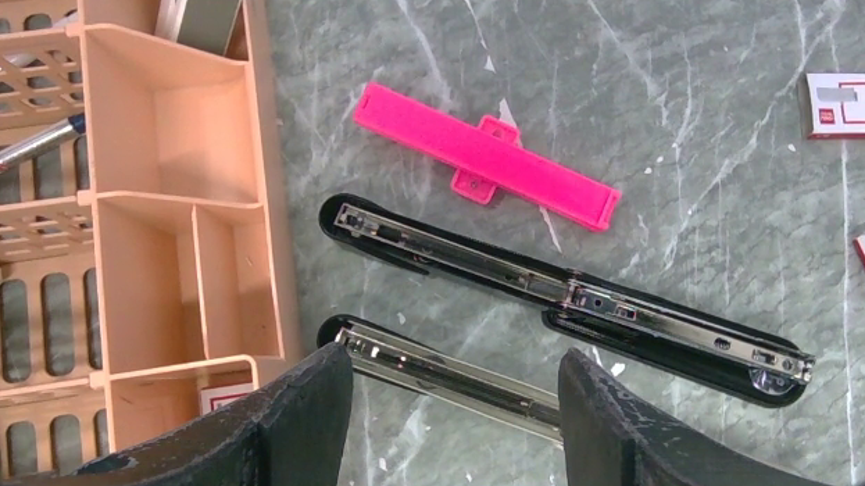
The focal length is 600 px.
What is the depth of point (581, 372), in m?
0.123
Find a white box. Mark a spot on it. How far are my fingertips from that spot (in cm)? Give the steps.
Where the fingertips would meet: pixel (454, 356), depth ≈ 14.9 cm
White box: pixel (862, 107), depth ≈ 36.5 cm
Forward = object depth − fingertip depth = 36.5 − 14.9 = 21.6 cm
Right of the fingertips ≈ 24.2 cm
Down from the fingertips ≈ -12.7 cm
Straight-line distance = √(forward² + right² + down²) = √(21.6² + 24.2² + (-12.7)²) = 34.8 cm
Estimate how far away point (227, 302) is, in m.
0.312
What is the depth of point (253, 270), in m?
0.334
